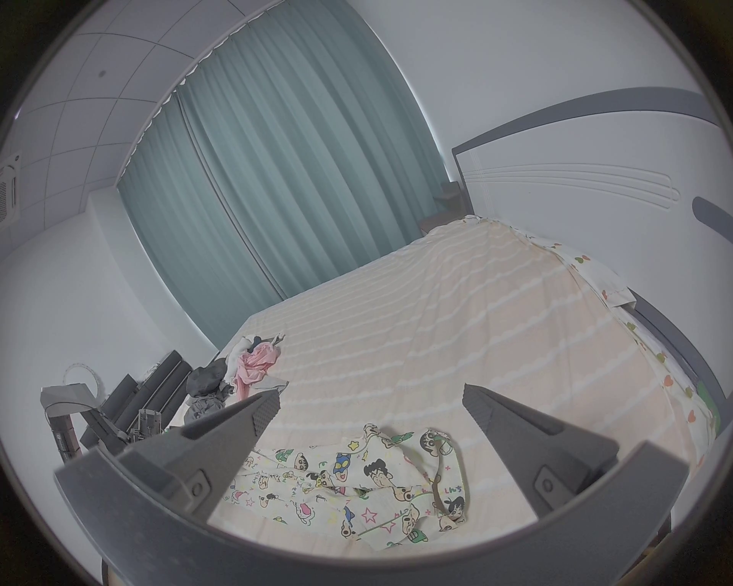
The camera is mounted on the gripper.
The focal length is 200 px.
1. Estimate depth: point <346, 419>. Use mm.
419 mm
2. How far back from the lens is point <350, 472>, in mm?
269 mm
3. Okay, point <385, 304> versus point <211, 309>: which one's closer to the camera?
point <385, 304>
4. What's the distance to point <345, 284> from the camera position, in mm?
1210 mm
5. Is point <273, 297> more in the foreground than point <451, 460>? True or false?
false
